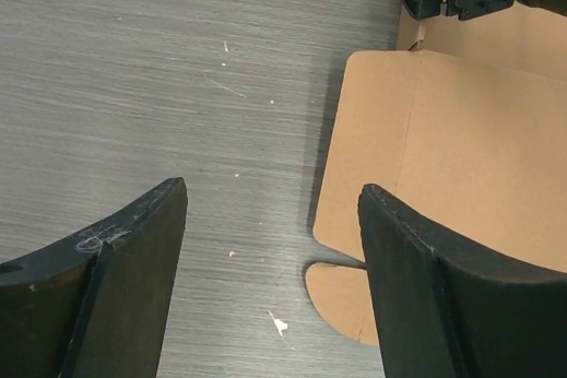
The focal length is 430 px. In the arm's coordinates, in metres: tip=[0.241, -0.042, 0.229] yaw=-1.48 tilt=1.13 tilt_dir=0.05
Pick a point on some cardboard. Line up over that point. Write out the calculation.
Cardboard: pixel (498, 143)
Spot straight below the gripper: (247, 221)
Gap right in the image ≈ 0.199 m
Gap up in the image ≈ 0.061 m
Image right, in the arm's axes = (cos(yaw), sin(yaw)) = (cos(-1.48), sin(-1.48)) = (0.091, -0.996)
Image up, in the arm's axes = (-sin(yaw), cos(yaw)) = (0.996, 0.091)
Move = gap right × image right + gap up × image up = 0.199 × (0.091, -0.996) + 0.061 × (0.996, 0.091) = (0.079, -0.193) m
Target = tip + move = (0.241, -0.042) + (0.079, -0.193) = (0.320, -0.235) m
Length of the move = √(0.079² + (-0.193)²) = 0.209 m
Lined up before the move (within 0.02 m)? 0.209 ≥ 0.02, so no
